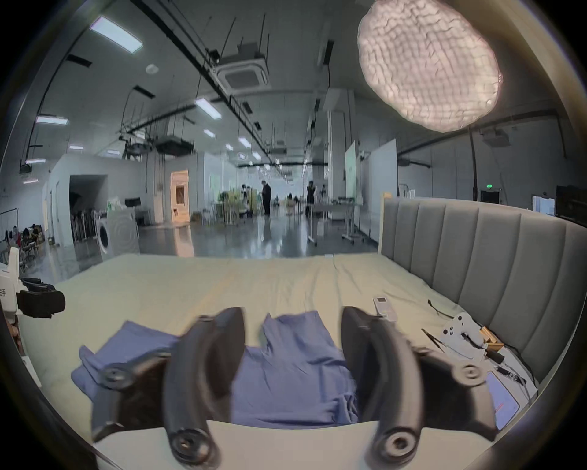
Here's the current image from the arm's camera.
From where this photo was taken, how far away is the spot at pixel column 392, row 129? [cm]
Approx. 591.2 cm
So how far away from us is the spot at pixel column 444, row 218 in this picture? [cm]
Approx. 47.5 cm
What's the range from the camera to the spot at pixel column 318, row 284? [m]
Approx. 0.669 m
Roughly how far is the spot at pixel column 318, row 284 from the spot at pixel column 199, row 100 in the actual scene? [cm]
Approx. 475.7 cm
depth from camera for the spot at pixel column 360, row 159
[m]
Approx. 3.667 m
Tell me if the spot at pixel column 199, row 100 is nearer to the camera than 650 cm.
Yes
